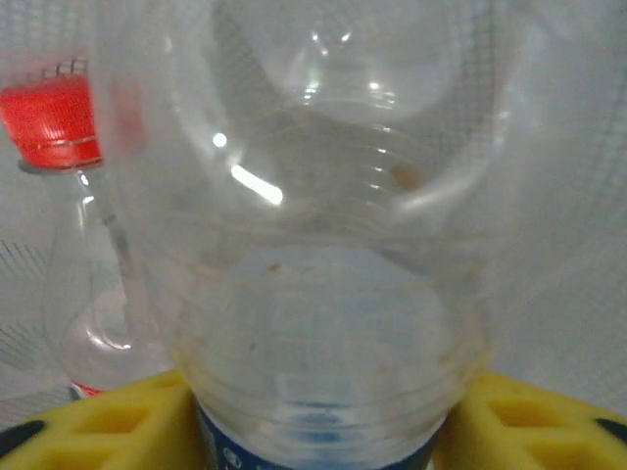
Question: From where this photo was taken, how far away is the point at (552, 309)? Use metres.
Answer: Around 0.27m.

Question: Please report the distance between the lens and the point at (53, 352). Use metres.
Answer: Around 0.24m.

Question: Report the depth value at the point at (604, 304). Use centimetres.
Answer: Around 27cm.

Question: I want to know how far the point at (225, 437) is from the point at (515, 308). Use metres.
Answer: Around 0.25m.

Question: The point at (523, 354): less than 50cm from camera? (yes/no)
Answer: Yes.

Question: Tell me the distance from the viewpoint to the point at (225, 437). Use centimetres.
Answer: Around 7cm.

